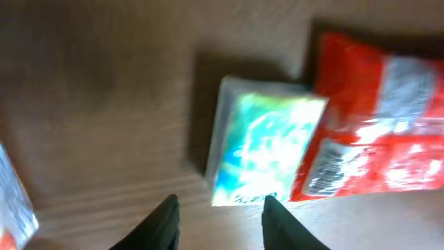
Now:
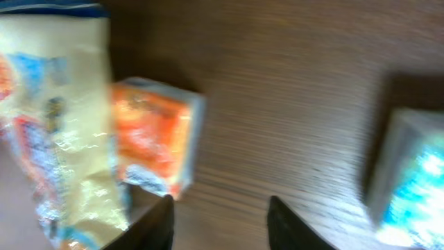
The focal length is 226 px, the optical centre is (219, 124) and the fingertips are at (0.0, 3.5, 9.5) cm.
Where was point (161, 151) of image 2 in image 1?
out of view
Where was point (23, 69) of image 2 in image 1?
out of view
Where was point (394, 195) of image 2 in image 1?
[223, 160]
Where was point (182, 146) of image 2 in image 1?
out of view
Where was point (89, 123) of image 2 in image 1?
out of view
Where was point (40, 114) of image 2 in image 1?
out of view
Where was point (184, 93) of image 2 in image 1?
out of view
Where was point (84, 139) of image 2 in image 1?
out of view
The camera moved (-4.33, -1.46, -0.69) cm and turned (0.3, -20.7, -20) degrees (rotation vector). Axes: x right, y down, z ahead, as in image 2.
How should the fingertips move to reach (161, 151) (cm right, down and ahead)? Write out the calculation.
In image 1: out of view, so can't triangulate
Depth by eye: about 13.9 cm
Right of the camera = (x - centre x) * depth / focal length = (161 - 219) * 13.9 / 226 = -3.6 cm
Down from the camera = (y - centre y) * depth / focal length = (151 - 124) * 13.9 / 226 = 1.7 cm
Offset = (right, down, depth) - fingertips = (-3.6, 1.7, 13.9) - (0.0, 3.5, 9.5) = (-3.6, -1.8, 4.4) cm
If I closed now, would that point be between the fingertips? no
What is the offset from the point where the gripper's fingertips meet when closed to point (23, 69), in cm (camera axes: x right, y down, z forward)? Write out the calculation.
In image 1: out of view, so can't triangulate
Depth by eye: about 13.3 cm
Right of the camera: about -11.7 cm
Down from the camera: about -3.2 cm
Offset = (right, down, depth) - fingertips = (-11.7, -3.2, 13.3) - (0.0, 3.5, 9.5) = (-11.7, -6.7, 3.8) cm
If I closed now, would that point be between the fingertips? no
